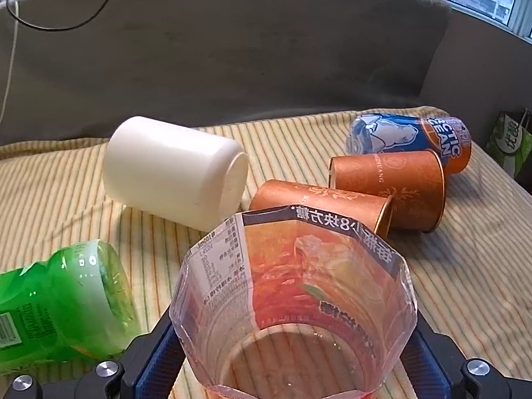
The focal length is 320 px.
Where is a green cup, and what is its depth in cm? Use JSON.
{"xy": [38, 310], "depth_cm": 11.6}
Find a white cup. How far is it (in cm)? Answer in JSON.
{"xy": [174, 172], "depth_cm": 19.5}
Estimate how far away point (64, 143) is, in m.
0.311
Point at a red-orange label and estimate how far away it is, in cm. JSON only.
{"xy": [285, 276], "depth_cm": 12.9}
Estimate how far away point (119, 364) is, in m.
0.072
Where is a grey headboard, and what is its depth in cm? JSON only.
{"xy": [194, 45], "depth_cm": 32.5}
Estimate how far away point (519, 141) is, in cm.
57.0
